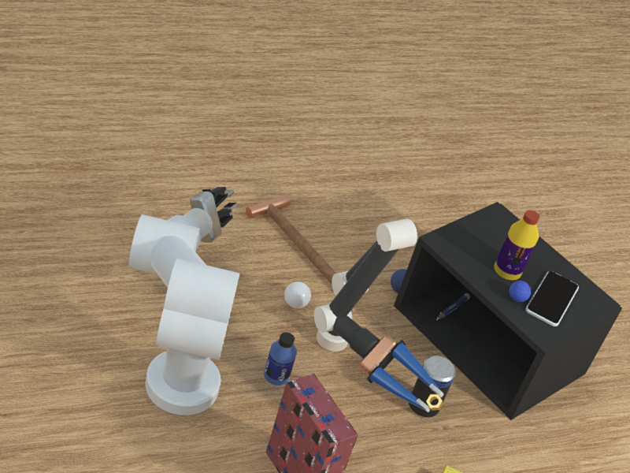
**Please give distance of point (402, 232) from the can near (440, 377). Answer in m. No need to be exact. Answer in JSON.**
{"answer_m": 0.3}

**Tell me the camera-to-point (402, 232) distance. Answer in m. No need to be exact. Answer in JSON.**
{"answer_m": 2.1}

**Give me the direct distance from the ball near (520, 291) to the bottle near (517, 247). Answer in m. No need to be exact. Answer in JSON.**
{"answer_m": 0.1}

